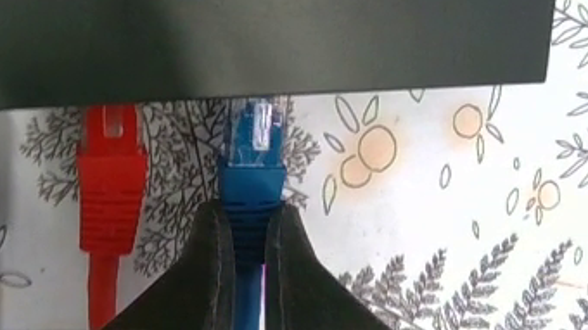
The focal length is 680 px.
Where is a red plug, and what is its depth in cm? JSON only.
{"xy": [111, 159], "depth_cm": 13.2}
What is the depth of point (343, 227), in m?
0.164
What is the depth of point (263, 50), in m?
0.121
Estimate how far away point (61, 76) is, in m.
0.113
